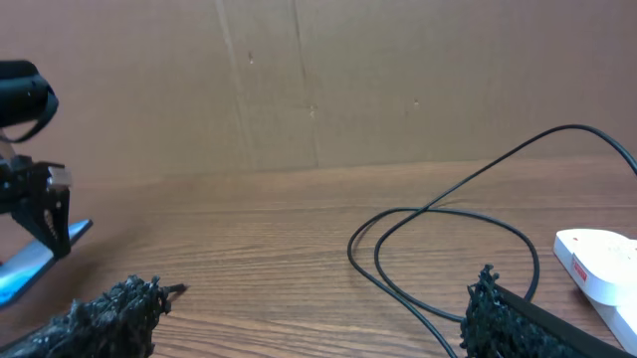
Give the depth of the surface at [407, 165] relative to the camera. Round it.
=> about 0.60 m
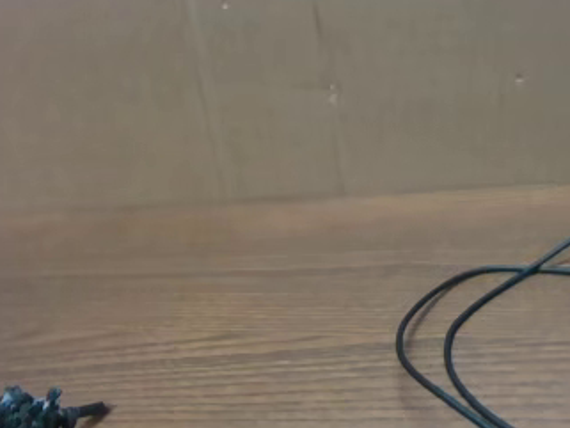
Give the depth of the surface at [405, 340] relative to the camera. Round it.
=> about 0.40 m
